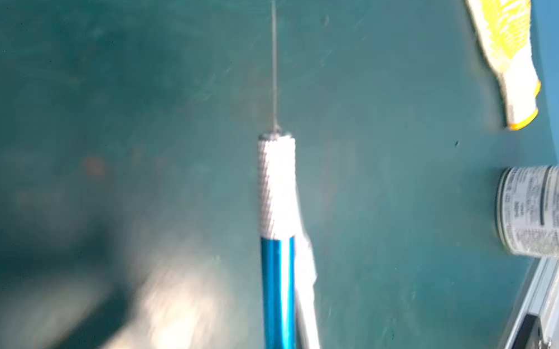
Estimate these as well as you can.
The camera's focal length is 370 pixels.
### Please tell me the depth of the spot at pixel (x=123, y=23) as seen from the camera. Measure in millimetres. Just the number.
107

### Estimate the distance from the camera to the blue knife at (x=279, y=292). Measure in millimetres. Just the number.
85

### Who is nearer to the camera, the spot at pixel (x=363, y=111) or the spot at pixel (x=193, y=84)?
spot at pixel (x=193, y=84)

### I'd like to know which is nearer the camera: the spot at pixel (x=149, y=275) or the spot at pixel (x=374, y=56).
spot at pixel (x=149, y=275)

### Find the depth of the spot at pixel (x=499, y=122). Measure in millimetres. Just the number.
314

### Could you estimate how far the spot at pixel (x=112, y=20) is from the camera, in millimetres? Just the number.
104

